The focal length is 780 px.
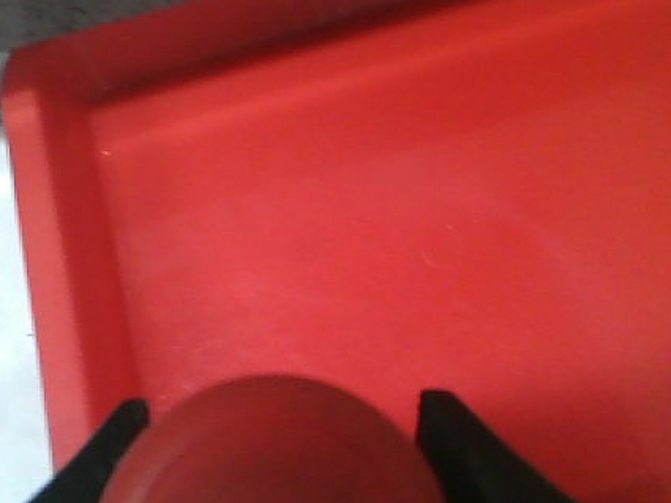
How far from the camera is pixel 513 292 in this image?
273 mm

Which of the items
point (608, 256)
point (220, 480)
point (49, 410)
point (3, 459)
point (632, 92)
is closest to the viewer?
point (220, 480)

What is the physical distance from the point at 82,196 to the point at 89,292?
4.1 centimetres

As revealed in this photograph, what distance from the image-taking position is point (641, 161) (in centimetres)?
28.9

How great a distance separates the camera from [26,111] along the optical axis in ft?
0.891

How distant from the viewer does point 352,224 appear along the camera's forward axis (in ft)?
0.928

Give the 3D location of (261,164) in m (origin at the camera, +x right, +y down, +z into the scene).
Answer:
(-0.028, -0.033, 0.293)

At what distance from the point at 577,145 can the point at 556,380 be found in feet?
0.292

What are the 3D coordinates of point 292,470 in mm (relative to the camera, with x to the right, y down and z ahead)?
(-4, 22, 77)

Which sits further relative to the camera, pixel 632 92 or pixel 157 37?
pixel 632 92

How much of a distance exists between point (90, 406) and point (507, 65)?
0.199 m

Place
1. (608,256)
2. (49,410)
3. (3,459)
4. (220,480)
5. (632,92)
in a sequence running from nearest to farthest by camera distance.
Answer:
(220,480)
(49,410)
(3,459)
(608,256)
(632,92)

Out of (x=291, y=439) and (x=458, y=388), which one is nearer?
(x=291, y=439)

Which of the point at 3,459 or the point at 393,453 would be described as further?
the point at 3,459

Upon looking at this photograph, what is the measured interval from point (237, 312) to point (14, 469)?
89 mm

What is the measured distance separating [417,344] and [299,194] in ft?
0.230

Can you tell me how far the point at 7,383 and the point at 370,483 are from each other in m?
0.219

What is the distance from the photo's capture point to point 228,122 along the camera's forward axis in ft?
0.982

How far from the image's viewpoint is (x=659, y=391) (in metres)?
0.255

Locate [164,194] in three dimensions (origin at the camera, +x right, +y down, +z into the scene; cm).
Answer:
(-6.4, -2.1, 28.8)

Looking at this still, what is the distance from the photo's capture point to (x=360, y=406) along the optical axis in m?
0.086

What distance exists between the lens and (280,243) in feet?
0.920

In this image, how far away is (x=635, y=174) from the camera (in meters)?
0.287
